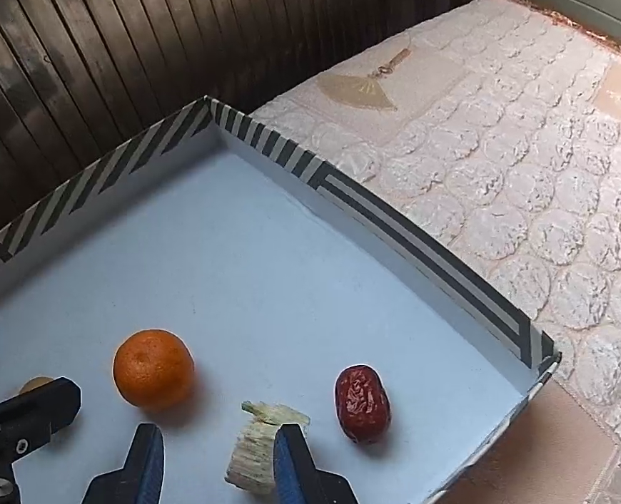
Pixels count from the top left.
<question>Depth comparison between the spot at pixel (4, 452) and the spot at pixel (491, 257): which is farther?</question>
<answer>the spot at pixel (491, 257)</answer>
<question>Which object lies further away from the lens, the spot at pixel (348, 428) or the spot at pixel (316, 132)?</question>
<answer>the spot at pixel (316, 132)</answer>
<question>How much distance separates the camera from the spot at pixel (159, 179)?</question>
<answer>0.251 m</answer>
<question>How far is the spot at pixel (565, 137) from me, looking through this camera?</question>
<answer>0.263 m</answer>
<question>What distance is there between the spot at pixel (491, 257) and the spot at pixel (565, 137)?</question>
<answer>0.138 m</answer>
<question>So how far away from us is the spot at pixel (114, 316) in this picture?</question>
<answer>0.195 m</answer>
